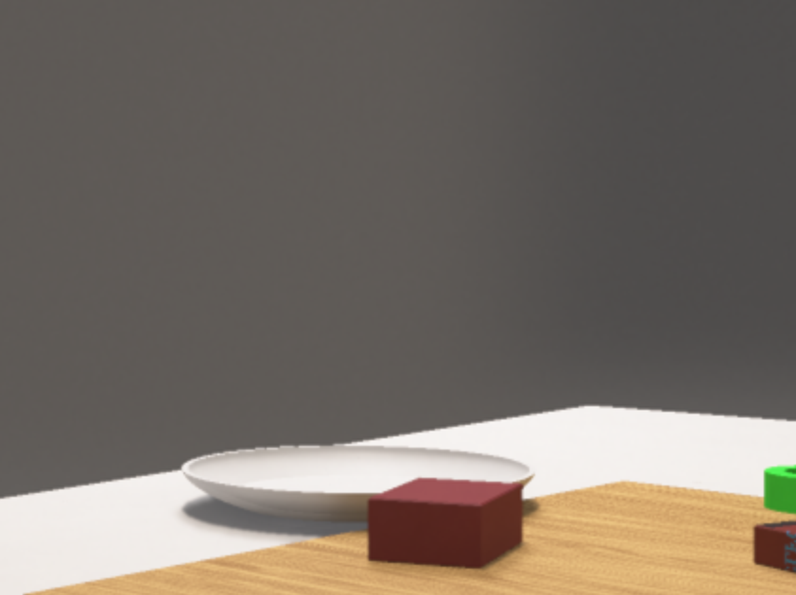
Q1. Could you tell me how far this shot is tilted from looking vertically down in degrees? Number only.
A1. 88

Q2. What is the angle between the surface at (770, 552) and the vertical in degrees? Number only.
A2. 0

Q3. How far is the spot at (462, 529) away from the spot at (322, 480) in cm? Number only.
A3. 23

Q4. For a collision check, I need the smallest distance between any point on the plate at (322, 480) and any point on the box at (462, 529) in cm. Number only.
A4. 1

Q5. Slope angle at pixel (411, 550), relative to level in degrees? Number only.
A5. 90

